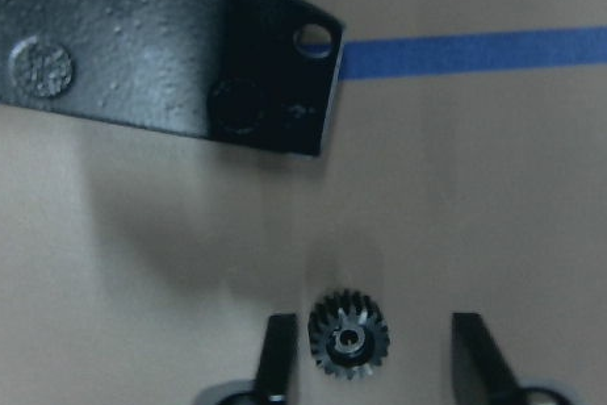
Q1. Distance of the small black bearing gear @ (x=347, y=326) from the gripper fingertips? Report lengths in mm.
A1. 10mm away.

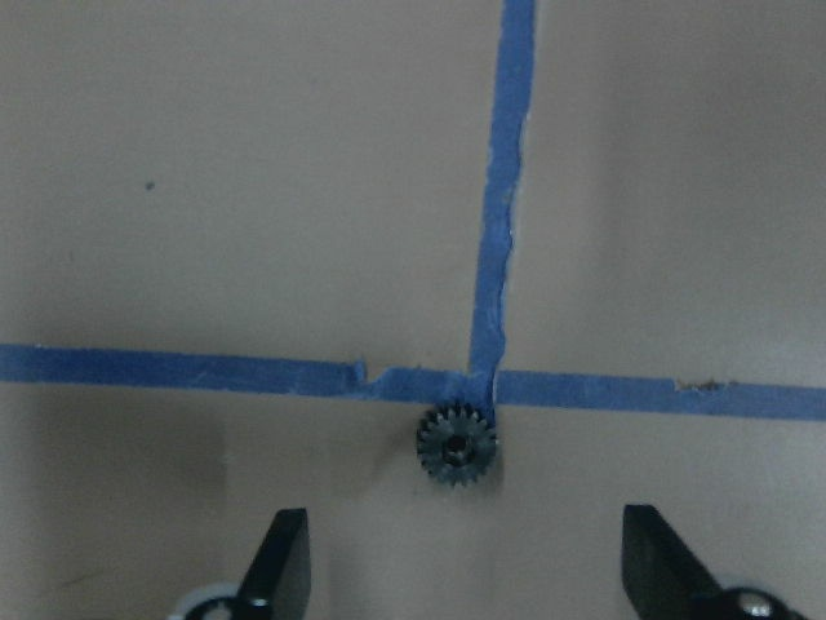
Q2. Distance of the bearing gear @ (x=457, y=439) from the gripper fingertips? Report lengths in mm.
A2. 23mm away.

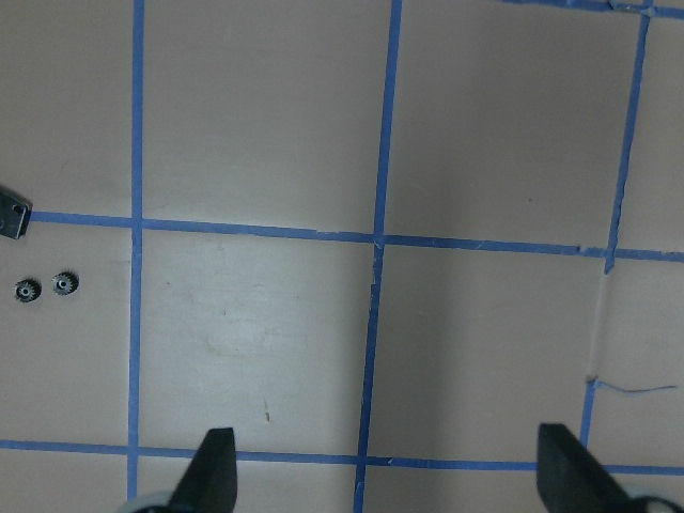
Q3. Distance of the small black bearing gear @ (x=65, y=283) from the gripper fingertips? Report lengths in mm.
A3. 439mm away.

